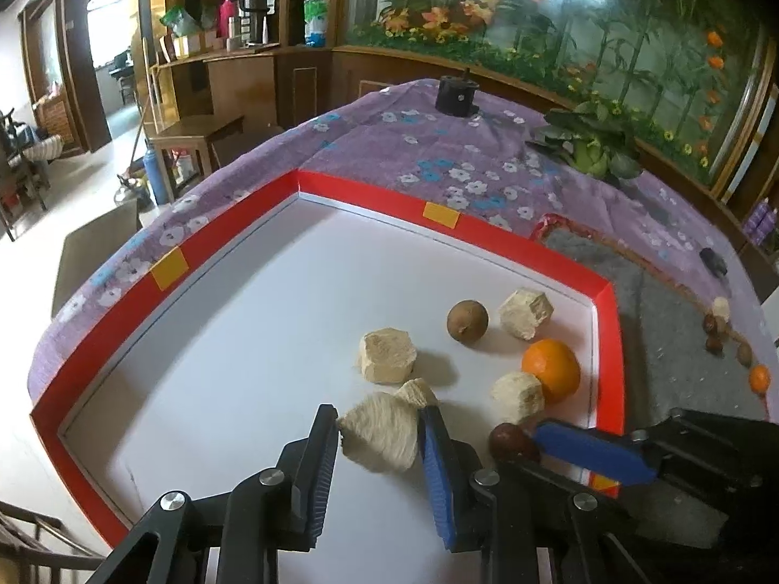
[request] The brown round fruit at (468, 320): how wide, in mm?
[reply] About 23 millimetres.
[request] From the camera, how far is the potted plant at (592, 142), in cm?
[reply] About 33.5 centimetres.
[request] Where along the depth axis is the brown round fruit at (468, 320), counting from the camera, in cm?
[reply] About 16.3 centimetres.
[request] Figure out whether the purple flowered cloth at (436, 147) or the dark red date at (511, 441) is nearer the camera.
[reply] The dark red date.
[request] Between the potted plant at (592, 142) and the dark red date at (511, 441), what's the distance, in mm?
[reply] About 452 millimetres.
